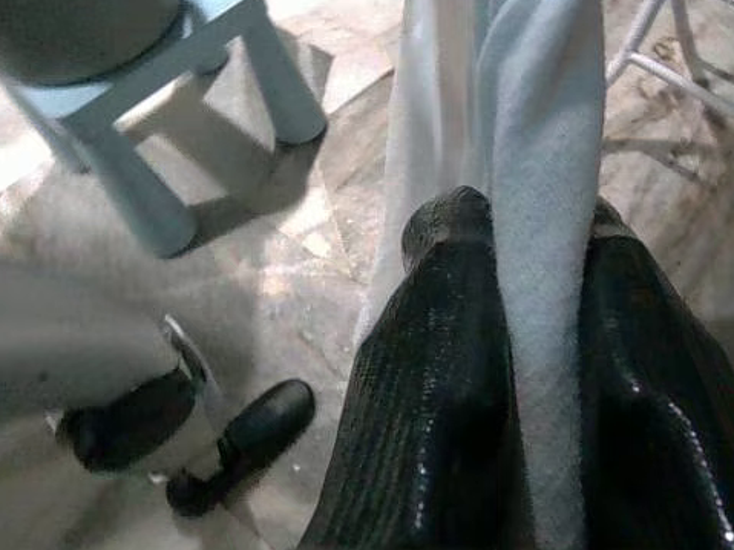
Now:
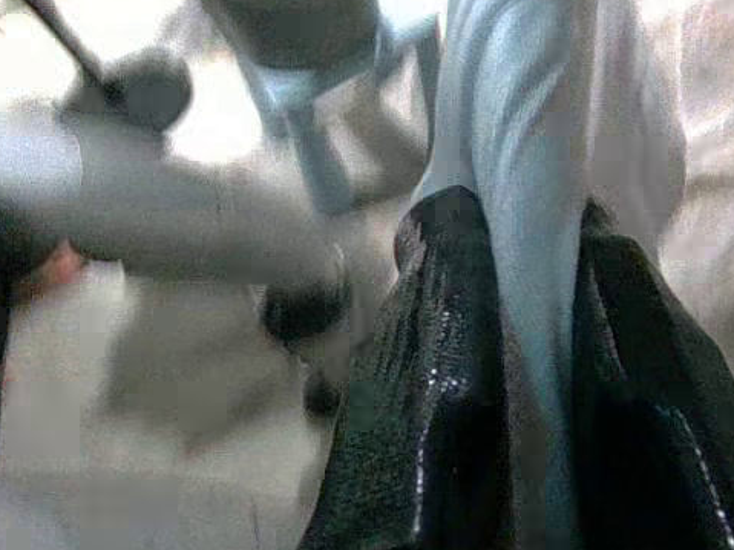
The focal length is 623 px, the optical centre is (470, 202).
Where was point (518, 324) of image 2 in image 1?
moved
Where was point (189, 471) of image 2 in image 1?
out of view
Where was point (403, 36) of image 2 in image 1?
[224, 25]
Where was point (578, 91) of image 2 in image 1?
moved
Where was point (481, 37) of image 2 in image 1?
moved
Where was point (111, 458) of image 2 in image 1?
out of view
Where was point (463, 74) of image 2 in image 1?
moved
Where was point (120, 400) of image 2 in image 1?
out of view
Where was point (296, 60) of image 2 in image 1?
[79, 71]
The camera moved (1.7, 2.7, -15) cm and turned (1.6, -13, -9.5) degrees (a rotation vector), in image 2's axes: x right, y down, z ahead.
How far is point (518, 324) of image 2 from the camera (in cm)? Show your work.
Same point in image 1: it moved, so can't triangulate
Depth by eye ≈ 6.5 cm
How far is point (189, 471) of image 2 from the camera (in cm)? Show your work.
Same point in image 1: out of view, so can't triangulate
Depth by eye ≈ 90.3 cm
